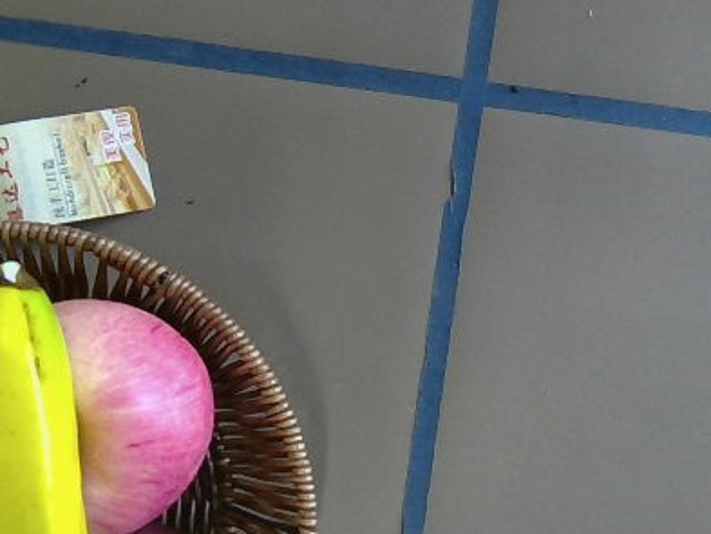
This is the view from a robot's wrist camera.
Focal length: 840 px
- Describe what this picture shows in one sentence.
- Part of a brown wicker basket with a pink fruit and a bright yellow fruit sits at the lower left of a grey surface, with a printed card above it and crossing blue strips to the right.
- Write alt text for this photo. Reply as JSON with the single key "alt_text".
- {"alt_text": "A brown woven basket holding pink and yellow fruit, beside a printed card on a grey surface marked with blue lines"}
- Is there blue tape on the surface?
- Yes, strips of blue tape cross on the grey surface.
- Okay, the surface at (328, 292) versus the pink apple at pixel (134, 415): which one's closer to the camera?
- The closer one is the pink apple at pixel (134, 415).
